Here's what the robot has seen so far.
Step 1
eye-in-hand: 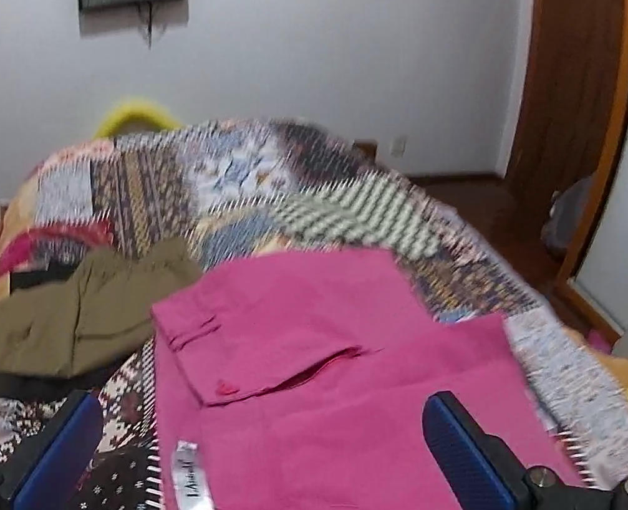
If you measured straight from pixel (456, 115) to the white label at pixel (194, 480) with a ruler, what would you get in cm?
219.1

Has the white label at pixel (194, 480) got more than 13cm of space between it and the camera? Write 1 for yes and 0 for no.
1

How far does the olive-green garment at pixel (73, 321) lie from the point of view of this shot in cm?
38.8

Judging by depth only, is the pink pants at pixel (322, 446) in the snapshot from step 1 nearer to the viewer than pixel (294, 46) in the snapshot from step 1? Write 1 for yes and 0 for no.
1

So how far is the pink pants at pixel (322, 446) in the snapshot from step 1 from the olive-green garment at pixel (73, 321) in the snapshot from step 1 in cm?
34.2

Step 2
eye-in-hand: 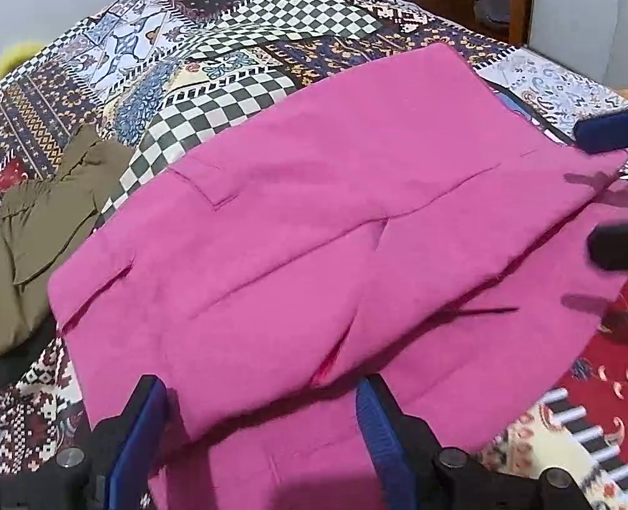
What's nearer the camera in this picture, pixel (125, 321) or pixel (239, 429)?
pixel (239, 429)

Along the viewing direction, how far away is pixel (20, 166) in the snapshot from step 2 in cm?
43.4

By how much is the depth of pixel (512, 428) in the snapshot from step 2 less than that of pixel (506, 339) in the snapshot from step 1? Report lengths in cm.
21.9

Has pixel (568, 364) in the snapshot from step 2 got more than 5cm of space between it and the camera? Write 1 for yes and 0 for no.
1

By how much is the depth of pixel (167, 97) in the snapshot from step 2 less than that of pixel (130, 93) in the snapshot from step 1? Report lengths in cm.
96.8

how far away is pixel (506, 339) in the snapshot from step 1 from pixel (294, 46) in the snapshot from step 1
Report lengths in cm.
147.6

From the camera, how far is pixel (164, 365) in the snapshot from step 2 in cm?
11.9

